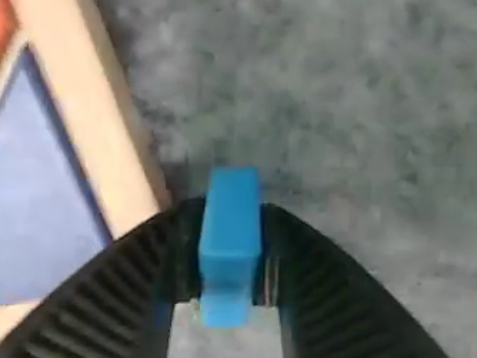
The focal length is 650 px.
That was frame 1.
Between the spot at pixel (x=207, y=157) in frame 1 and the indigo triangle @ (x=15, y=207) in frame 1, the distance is 4 cm.
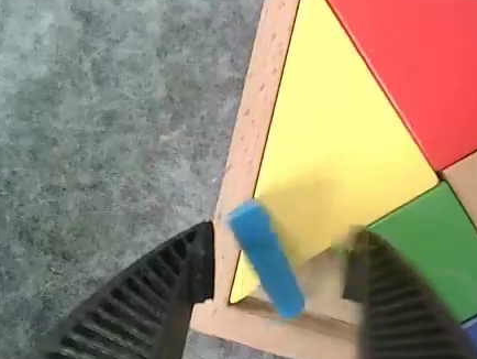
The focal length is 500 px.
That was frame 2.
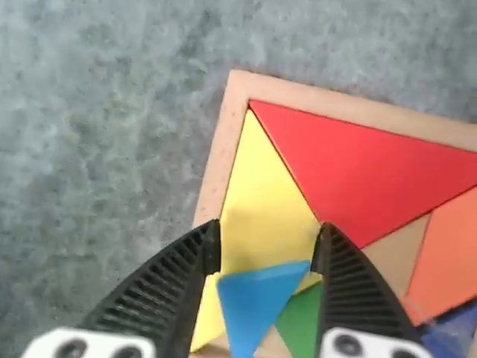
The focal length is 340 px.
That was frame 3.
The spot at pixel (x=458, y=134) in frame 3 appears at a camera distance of 12 cm.
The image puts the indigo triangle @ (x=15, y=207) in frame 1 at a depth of 12 cm.
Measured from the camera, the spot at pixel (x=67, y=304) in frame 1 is 10 cm away.
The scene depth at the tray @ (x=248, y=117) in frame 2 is 15 cm.
